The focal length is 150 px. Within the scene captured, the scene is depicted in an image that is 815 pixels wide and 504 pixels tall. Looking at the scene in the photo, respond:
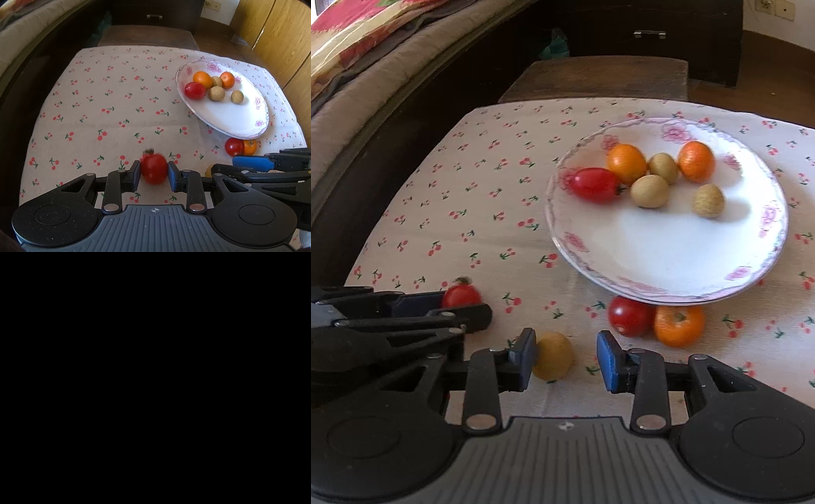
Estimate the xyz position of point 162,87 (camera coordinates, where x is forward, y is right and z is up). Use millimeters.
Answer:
(248, 12, 76)

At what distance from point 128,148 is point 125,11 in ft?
2.778

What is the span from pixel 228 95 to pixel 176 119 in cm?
12.5

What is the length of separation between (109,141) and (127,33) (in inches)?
13.47

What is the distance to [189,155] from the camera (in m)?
0.189

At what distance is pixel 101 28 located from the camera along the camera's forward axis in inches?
23.24

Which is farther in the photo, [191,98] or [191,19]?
[191,19]

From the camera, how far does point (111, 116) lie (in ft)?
0.667

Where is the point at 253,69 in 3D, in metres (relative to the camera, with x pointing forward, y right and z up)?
(0.333, 0.294, 0.185)

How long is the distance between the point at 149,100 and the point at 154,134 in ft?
0.197

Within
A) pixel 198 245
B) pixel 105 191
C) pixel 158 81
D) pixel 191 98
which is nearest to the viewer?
pixel 198 245

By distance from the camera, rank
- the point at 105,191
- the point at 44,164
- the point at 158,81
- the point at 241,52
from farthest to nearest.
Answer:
the point at 241,52
the point at 158,81
the point at 44,164
the point at 105,191

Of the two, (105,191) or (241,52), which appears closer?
(105,191)

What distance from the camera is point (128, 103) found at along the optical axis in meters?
0.219

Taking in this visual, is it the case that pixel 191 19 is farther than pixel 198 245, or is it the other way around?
pixel 191 19

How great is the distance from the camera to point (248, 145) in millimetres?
185

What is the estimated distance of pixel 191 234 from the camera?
4.4cm

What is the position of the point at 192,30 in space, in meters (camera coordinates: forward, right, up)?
(0.760, 0.241, 0.651)

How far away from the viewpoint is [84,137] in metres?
0.180

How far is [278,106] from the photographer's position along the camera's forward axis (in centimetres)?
27.0

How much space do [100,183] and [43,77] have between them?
276mm

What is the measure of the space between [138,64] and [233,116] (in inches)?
8.21

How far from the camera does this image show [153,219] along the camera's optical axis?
0.052 m
